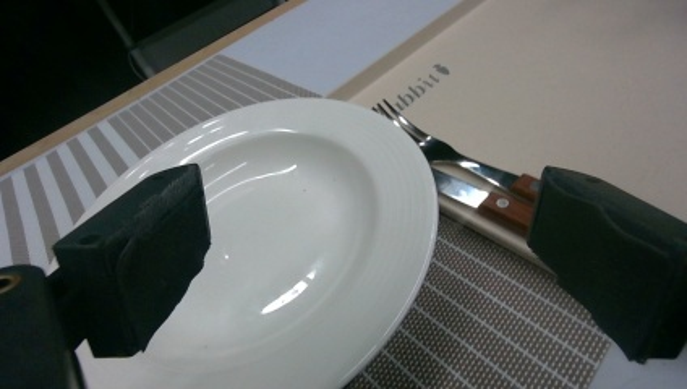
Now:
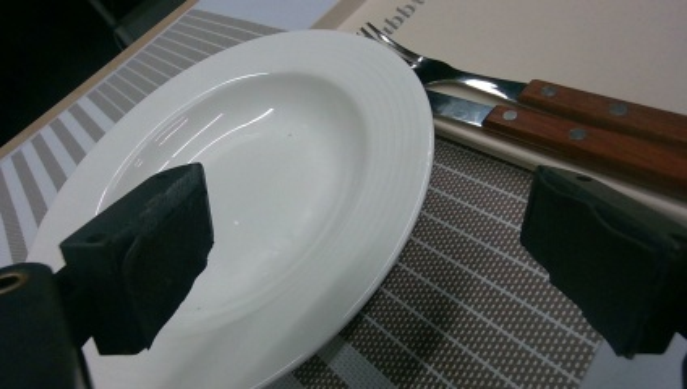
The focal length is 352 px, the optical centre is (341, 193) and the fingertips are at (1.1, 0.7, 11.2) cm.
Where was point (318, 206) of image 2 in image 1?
[329, 262]
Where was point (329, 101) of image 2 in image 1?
[345, 167]
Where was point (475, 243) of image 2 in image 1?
[472, 319]
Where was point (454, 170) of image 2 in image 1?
[456, 248]
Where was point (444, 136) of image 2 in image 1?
[448, 215]
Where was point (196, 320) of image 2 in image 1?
[203, 358]
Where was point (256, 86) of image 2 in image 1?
[279, 142]
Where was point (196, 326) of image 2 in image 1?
[204, 365]
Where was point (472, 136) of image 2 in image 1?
[470, 218]
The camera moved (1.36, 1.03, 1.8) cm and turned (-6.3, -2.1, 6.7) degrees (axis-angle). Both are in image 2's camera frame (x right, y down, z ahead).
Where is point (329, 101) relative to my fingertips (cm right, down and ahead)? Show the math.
In image 1: (345, 167)
Lens distortion: small
With the camera's turn undone = (345, 167) rotated by (6.3, 2.1, -6.7) degrees = (353, 127)
Parallax in y = 127 − 101 = 26 px
Pixels from centre = 127 − 193 = -66 px
Depth = (focal length × move down − pixels from centre × move ahead) ÷ parallax = (352 × 1.03 − (-66) × 1.8) ÷ 26 = (362.56 − (-118.8)) ÷ 26 = 481.36 ÷ 26 = 18.5 cm
Right of the camera = (x − centre x) × depth ÷ focal length = (329 − 341) × 18.5 ÷ 352 = -0.6 cm
Down from the camera = (y − centre y) × depth ÷ focal length = (101 − 193) × 18.5 ÷ 352 = -4.8 cm
From the fingertips = (right, down, depth) − fingertips = (-0.6, -4.8, 18.5) − (1.1, 0.7, 11.2) = (-1.7, -5.5, 7.3) cm
If I closed now, would that point be between the fingertips? no
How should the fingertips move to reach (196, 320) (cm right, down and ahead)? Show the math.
In image 1: (203, 358)
Lens distortion: small
With the camera's turn undone = (203, 358) rotated by (6.3, 2.1, -6.7) degrees = (240, 324)
Parallax in x = 240 − 196 = 44 px
Pixels from centre = 240 − 341 = -101 px
Depth = (focal length × move right − pixels from centre × move ahead) ÷ parallax = (352 × 1.36 − (-101) × 1.8) ÷ 44 = (478.72 − (-181.8)) ÷ 44 = 660.52 ÷ 44 = 15.0 cm
Right of the camera = (x − centre x) × depth ÷ focal length = (196 − 341) × 15.0 ÷ 352 = -6.2 cm
Down from the camera = (y − centre y) × depth ÷ focal length = (320 − 193) × 15.0 ÷ 352 = 5.4 cm
From the fingertips = (right, down, depth) − fingertips = (-6.2, 5.4, 15.0) − (1.1, 0.7, 11.2) = (-7.3, 4.7, 3.8) cm
If I closed now, would that point be between the fingertips? no
